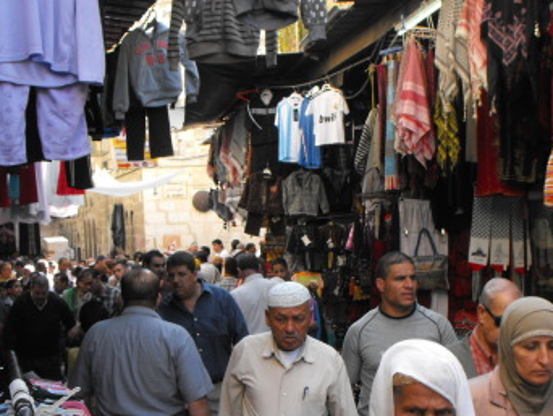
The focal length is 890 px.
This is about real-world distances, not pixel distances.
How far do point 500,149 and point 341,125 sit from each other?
3.78 metres

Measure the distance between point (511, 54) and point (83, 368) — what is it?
3.28 metres

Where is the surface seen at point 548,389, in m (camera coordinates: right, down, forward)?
(1.01, 0.67, 3.20)

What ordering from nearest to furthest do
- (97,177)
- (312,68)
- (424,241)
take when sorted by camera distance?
(424,241) → (312,68) → (97,177)

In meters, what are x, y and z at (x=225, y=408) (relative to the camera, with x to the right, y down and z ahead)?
(-0.26, 1.02, 4.52)

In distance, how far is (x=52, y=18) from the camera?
4.71 metres

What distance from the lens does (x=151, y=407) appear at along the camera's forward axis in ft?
17.1

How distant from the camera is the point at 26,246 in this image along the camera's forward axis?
1266 centimetres

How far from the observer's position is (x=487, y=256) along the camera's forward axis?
751 centimetres

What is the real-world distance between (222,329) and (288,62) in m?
6.20

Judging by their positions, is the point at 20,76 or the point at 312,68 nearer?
the point at 20,76

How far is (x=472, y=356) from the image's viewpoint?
465 cm

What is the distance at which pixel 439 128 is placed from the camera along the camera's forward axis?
24.0 feet

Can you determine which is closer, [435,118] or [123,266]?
[435,118]

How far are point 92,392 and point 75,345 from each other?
4551 millimetres

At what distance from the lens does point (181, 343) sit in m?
5.32

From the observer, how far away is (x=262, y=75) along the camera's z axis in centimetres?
1282

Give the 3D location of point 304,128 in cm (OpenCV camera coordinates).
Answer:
(35, -96, 1097)

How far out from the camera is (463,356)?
4644 mm

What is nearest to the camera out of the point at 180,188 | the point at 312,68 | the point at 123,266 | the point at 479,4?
the point at 479,4

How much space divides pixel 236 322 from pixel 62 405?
245cm

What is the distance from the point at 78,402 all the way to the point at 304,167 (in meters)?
6.99

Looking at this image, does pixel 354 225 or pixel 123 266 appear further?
pixel 123 266
